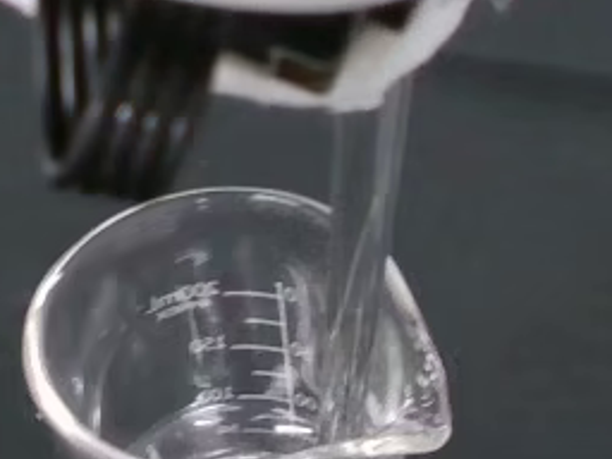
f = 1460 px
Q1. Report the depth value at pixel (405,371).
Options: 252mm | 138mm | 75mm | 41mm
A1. 252mm

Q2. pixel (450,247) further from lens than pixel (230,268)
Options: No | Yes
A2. Yes

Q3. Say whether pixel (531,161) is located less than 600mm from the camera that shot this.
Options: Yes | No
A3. Yes

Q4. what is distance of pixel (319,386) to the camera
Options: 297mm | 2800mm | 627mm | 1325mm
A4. 297mm

